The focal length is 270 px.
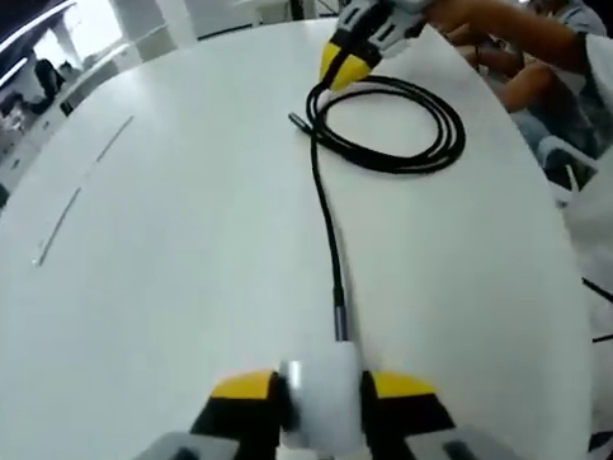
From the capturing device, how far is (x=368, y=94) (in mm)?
276

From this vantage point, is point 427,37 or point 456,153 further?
point 427,37

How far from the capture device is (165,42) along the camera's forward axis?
9.557ft

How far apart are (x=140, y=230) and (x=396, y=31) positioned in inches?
12.41

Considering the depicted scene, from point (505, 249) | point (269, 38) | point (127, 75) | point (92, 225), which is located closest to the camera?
point (505, 249)

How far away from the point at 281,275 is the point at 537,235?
0.199m

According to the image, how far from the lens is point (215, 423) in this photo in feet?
0.201

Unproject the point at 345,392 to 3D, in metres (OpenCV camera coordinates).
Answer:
(0.015, 0.063, 0.090)

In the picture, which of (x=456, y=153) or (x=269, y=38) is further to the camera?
(x=269, y=38)

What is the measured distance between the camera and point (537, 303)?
0.410ft

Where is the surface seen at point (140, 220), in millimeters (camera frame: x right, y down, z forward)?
(-158, -12, 220)

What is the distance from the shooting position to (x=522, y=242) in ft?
0.497

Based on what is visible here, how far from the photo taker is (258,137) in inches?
9.96

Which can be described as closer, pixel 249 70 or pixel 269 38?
pixel 249 70

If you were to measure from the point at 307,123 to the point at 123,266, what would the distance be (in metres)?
0.216

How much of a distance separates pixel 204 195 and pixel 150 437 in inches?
7.77

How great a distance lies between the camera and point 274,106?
285mm

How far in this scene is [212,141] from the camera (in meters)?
0.266

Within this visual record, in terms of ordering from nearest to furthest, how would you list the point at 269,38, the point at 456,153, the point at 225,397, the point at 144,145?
the point at 225,397
the point at 456,153
the point at 144,145
the point at 269,38

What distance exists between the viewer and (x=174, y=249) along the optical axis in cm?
19.3

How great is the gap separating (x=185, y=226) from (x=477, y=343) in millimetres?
225

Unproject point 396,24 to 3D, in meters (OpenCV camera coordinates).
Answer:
(0.089, -0.214, 0.204)

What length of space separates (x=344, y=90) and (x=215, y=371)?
0.307 meters
